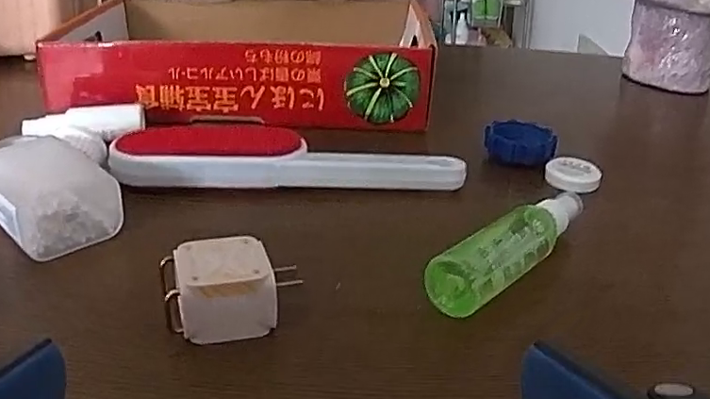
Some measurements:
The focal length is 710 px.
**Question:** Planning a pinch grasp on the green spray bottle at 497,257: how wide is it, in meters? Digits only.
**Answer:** 0.032

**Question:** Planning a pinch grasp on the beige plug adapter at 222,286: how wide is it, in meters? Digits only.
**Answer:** 0.049

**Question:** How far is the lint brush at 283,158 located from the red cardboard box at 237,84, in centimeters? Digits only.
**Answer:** 12.8

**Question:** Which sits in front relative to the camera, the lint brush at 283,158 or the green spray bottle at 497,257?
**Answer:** green spray bottle

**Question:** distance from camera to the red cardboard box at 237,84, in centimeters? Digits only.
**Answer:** 54.8

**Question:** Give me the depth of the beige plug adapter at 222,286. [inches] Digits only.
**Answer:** 11.8

